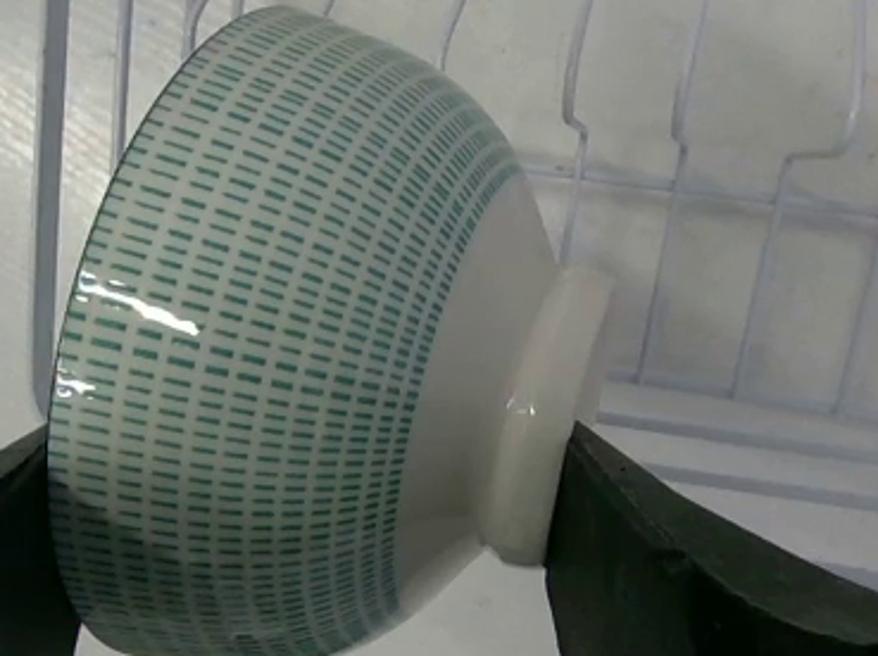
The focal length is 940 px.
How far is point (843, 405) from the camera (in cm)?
30.7
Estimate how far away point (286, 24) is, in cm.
13.9
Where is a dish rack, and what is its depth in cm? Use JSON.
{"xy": [764, 5], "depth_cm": 28.7}
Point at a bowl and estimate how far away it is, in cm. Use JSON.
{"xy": [329, 343], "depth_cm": 11.5}
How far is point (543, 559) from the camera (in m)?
0.14
